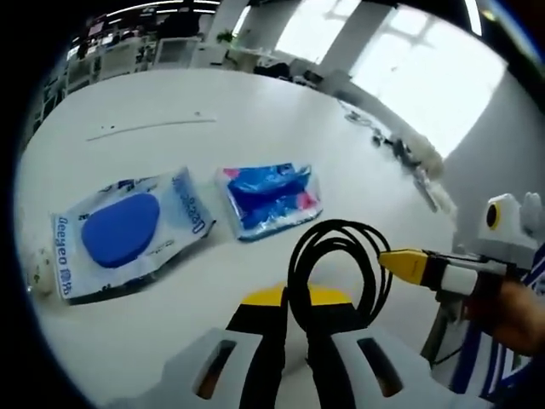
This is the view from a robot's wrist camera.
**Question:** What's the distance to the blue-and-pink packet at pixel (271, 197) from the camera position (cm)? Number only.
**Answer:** 22.7

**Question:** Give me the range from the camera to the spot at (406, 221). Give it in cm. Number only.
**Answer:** 38.4

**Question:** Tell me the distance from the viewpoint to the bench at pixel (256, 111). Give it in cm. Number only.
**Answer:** 41.9

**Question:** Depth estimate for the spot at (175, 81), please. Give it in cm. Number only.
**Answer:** 39.9

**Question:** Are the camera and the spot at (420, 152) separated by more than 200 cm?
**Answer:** no

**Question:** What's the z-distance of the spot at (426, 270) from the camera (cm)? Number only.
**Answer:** 11.1

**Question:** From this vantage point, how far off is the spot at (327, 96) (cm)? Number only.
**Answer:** 99.7

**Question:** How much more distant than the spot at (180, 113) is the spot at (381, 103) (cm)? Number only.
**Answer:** 143.4

